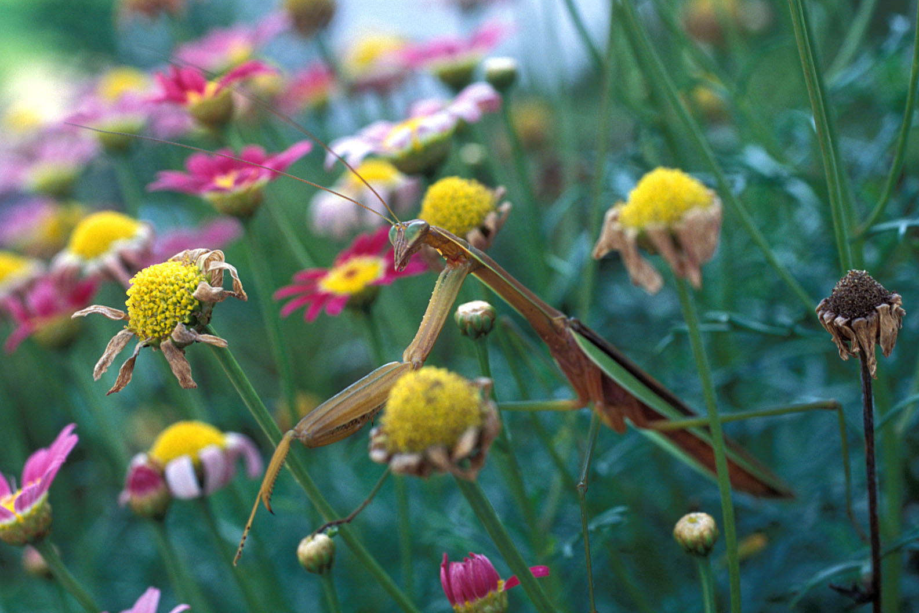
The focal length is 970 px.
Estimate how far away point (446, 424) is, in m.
0.117
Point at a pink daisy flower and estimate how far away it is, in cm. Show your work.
Pixel: (231, 176)
Edges: (149, 189), (309, 150)
Size in the image = √((309 − 149)² + (189 − 150)²) = 165 px
Physical size ≈ 3.3 cm
Distance from the camera = focal length × physical size / size in the image = 970 × 3.3 / 165 = 19.4 cm
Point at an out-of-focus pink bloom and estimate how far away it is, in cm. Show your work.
Pixel: (418, 131)
Edges: (327, 164), (500, 98)
Size in the image = √((500 − 327)² + (164 − 98)²) = 185 px
Physical size ≈ 3.8 cm
Distance from the camera = focal length × physical size / size in the image = 970 × 3.8 / 185 = 19.9 cm
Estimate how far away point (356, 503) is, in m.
0.263
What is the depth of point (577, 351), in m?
0.181
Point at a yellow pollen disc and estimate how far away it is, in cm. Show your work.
Pixel: (429, 409)
Edges: (382, 430), (478, 390)
Size in the image = √((478 − 382)² + (430 − 390)²) = 104 px
Physical size ≈ 1.3 cm
Distance from the camera = focal length × physical size / size in the image = 970 × 1.3 / 104 = 12.1 cm
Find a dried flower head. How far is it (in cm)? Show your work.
Pixel: (169, 312)
Edges: (95, 378), (224, 262)
Size in the image = √((224 − 95)² + (378 − 262)²) = 173 px
Physical size ≈ 2.5 cm
Distance from the camera = focal length × physical size / size in the image = 970 × 2.5 / 173 = 14.0 cm
